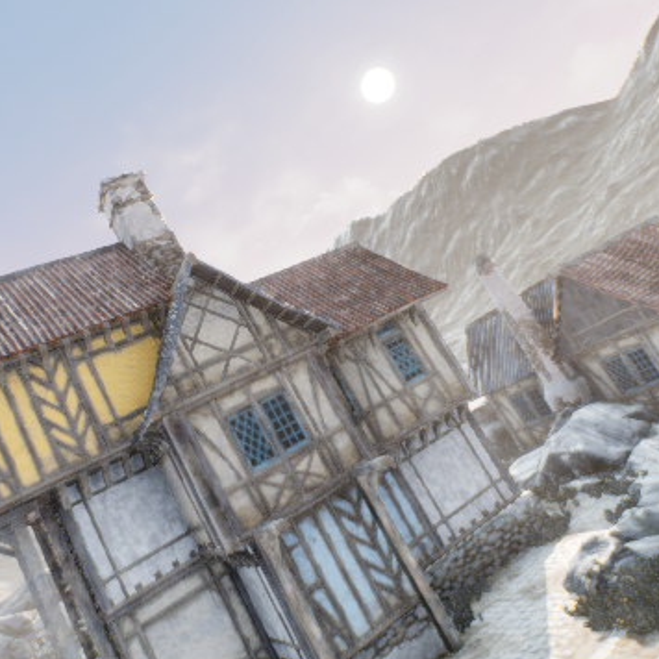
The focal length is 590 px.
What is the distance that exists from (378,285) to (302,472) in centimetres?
695

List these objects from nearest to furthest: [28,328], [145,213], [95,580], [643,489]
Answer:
1. [95,580]
2. [28,328]
3. [643,489]
4. [145,213]

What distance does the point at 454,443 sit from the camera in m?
17.2

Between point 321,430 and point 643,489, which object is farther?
point 643,489

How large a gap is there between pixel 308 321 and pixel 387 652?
7208 millimetres

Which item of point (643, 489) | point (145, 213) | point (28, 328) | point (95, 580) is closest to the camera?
point (95, 580)

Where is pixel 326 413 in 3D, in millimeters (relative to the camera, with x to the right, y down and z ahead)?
(-156, 1954, 13942)

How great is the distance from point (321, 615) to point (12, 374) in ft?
27.9

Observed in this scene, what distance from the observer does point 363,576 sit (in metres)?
13.1

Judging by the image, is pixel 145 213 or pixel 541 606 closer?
pixel 541 606

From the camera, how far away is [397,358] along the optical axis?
661 inches

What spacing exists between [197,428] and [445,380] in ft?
25.0

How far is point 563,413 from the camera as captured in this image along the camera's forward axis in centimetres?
2263

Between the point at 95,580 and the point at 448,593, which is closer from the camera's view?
the point at 95,580

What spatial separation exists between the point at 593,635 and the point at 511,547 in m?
5.54

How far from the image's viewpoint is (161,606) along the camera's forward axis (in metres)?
13.0

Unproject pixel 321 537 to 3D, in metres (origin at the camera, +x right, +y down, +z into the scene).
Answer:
(-0.27, 4.48, 13.01)

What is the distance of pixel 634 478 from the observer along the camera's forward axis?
17.2 metres

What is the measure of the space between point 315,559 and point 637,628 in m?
5.72

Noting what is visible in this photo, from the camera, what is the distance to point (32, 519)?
14.1 metres

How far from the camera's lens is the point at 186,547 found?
1371 centimetres

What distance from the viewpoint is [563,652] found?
10935 millimetres

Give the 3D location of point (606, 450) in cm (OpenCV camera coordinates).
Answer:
(797, 355, 1886)
